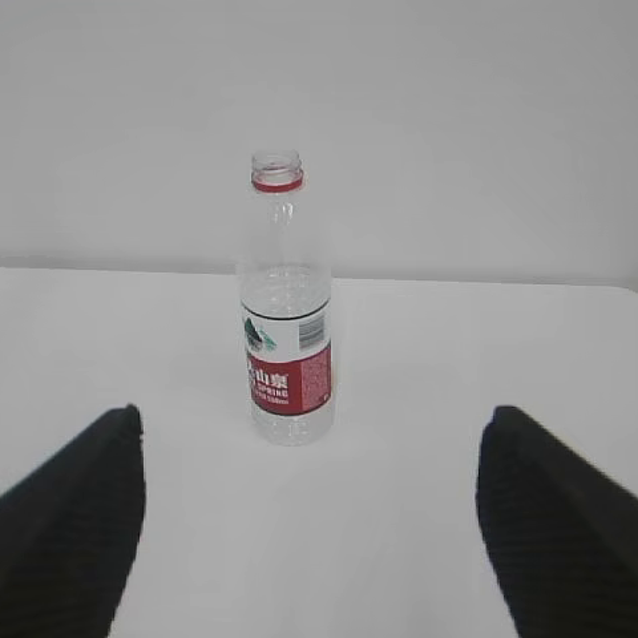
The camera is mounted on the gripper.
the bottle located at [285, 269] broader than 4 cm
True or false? true
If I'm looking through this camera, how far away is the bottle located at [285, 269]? 407 mm
